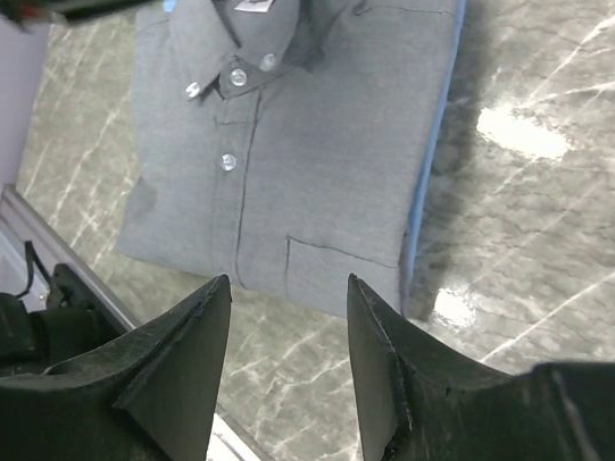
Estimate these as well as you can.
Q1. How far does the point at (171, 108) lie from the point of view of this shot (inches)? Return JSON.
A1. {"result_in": 14.2}

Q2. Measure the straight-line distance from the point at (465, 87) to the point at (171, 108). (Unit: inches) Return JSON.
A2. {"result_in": 8.8}

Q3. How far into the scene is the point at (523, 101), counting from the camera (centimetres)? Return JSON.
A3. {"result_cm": 26.0}

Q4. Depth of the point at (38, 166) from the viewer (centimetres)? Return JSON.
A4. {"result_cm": 59.5}

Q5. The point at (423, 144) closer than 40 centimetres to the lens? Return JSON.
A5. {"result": true}

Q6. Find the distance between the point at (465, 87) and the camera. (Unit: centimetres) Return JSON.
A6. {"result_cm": 27.8}

